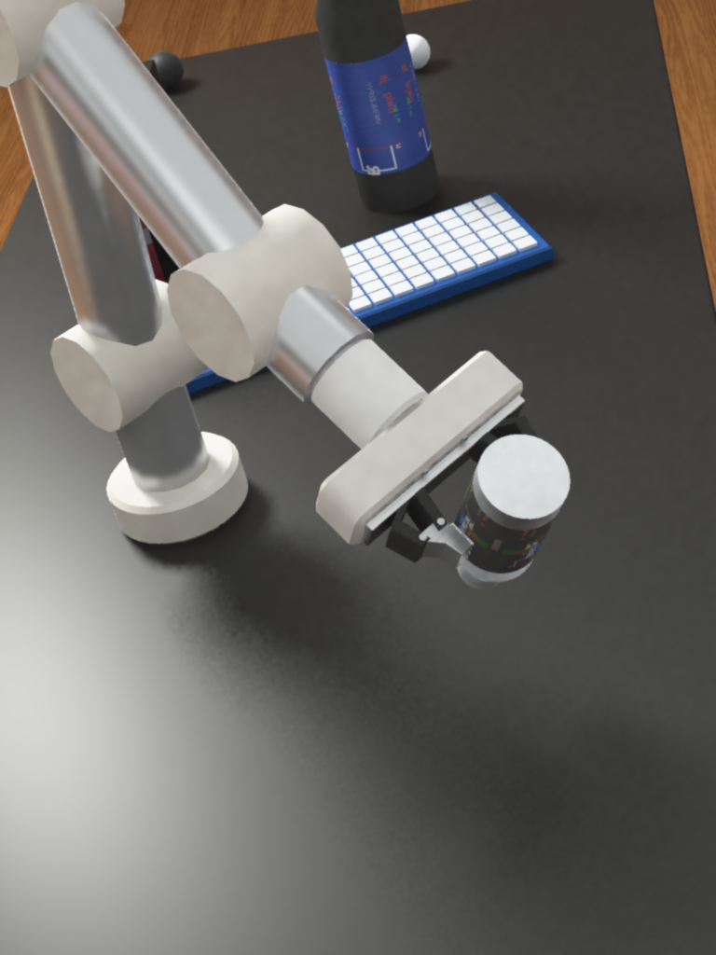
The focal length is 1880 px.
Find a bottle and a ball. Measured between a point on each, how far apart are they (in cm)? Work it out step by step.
Bottle: pixel (510, 507), depth ~ 104.2 cm
Ball: pixel (168, 68), depth ~ 208.1 cm
Gap across the image ~ 55.5 cm
Depth gap = 208.1 - 104.2 = 103.9 cm
Straight-line distance = sqrt(gap across the image**2 + depth gap**2) = sqrt(55.5**2 + 103.9**2) = 117.8 cm
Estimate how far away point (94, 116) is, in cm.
114.1
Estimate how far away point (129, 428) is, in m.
1.349
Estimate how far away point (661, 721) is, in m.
1.116
